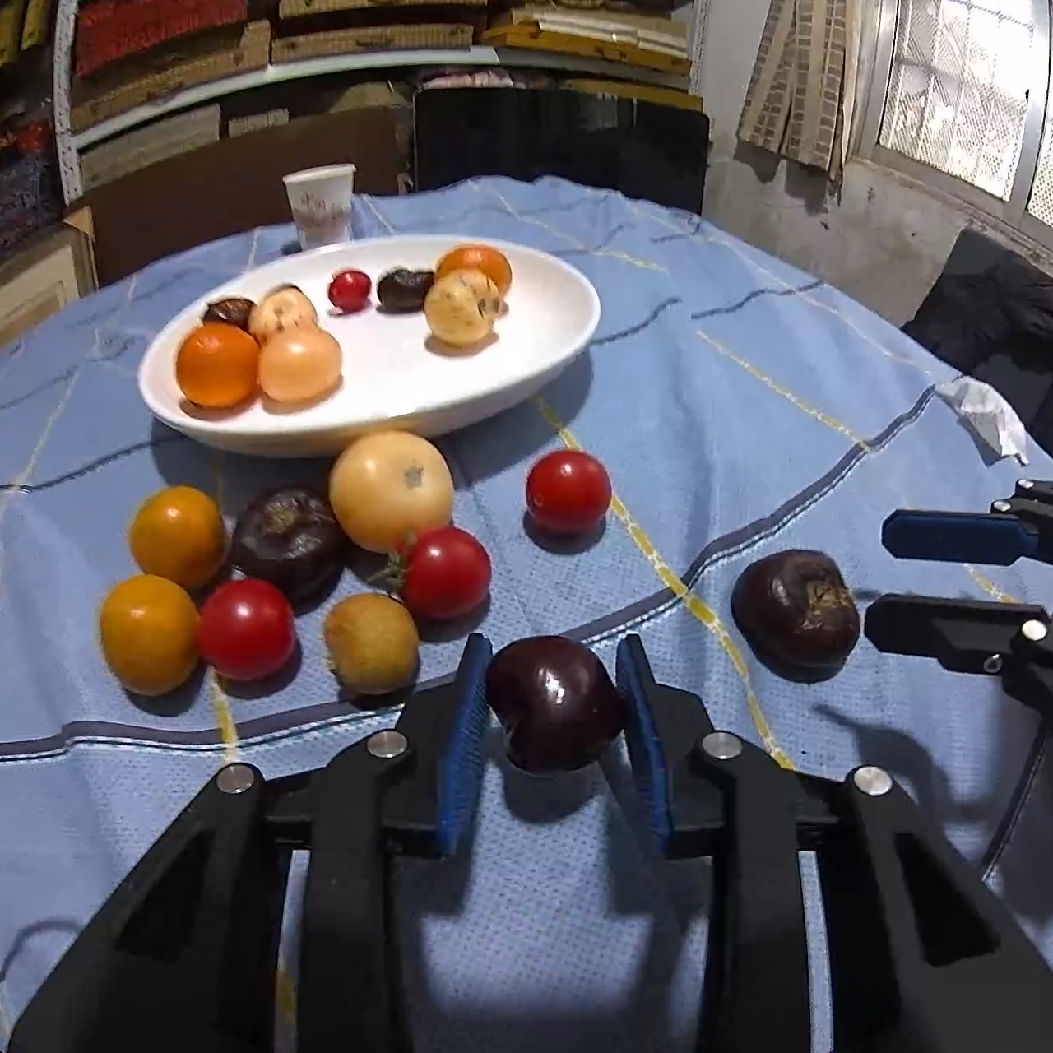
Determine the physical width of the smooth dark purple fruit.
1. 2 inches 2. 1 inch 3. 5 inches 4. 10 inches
2.
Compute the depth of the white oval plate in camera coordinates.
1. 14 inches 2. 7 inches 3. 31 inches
2.
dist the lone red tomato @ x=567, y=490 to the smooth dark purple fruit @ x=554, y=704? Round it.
3 inches
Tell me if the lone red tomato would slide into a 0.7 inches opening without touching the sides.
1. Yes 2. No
2.
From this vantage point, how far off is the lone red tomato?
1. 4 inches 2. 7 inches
2.
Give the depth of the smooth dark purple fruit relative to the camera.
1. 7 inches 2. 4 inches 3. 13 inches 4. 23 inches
2.
